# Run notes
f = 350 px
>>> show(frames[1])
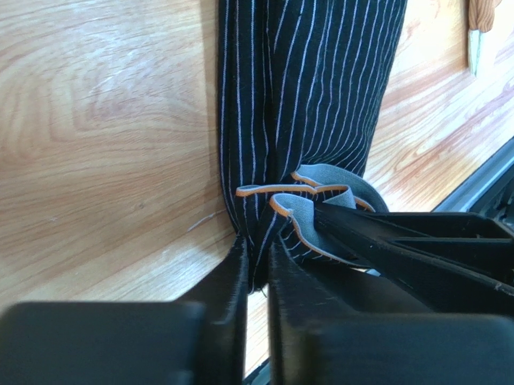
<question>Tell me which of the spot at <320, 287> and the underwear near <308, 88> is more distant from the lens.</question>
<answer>The underwear near <308, 88></answer>
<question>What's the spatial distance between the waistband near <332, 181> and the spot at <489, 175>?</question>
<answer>12 inches</answer>
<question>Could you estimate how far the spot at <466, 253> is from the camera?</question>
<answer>5 inches</answer>
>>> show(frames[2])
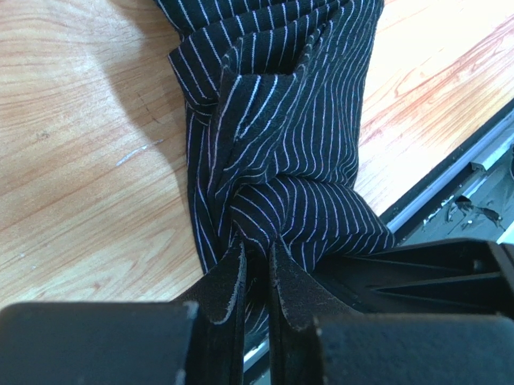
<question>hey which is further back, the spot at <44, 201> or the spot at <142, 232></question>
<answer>The spot at <142, 232></answer>
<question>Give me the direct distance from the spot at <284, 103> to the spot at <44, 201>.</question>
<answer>3 inches</answer>
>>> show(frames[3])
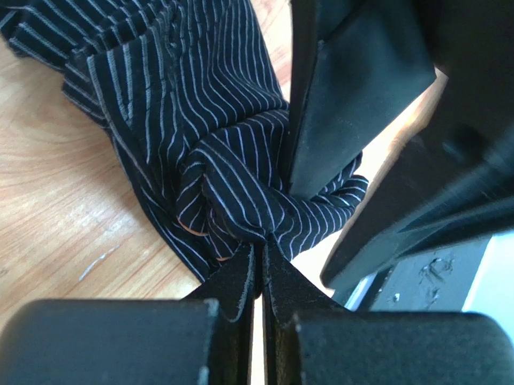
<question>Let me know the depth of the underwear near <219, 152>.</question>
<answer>5 inches</answer>
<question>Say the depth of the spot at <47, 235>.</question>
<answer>5 inches</answer>
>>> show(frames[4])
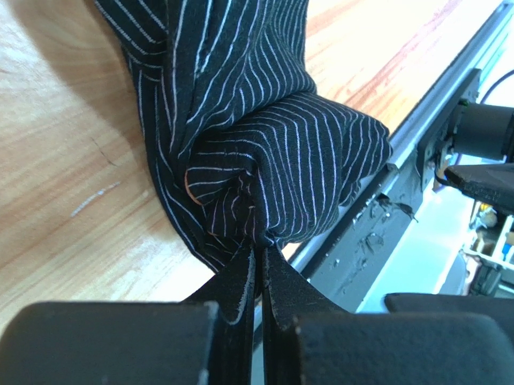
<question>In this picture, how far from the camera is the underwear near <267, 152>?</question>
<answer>5 inches</answer>
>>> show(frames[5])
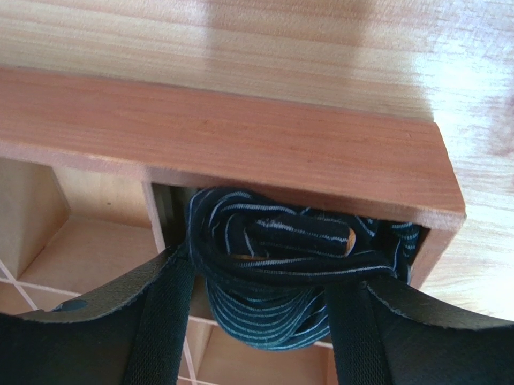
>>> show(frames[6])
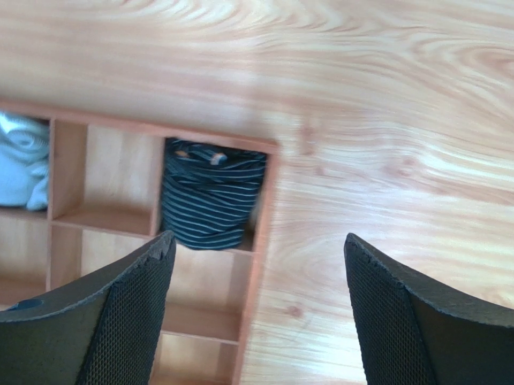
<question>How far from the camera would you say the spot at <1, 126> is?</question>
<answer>11 inches</answer>
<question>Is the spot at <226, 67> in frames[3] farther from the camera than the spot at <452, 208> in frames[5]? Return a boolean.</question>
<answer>True</answer>
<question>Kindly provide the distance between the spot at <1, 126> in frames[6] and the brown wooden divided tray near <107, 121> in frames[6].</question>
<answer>3 inches</answer>
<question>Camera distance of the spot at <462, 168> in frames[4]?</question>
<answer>5 inches</answer>
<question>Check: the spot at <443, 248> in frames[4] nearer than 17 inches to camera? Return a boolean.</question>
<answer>False</answer>
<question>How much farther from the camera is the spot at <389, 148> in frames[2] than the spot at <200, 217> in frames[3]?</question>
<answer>3 inches</answer>
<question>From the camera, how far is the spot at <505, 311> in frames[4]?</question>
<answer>6 inches</answer>
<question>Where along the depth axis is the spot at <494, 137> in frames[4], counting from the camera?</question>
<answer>15 inches</answer>
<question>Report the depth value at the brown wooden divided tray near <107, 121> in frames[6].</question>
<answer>11 inches</answer>
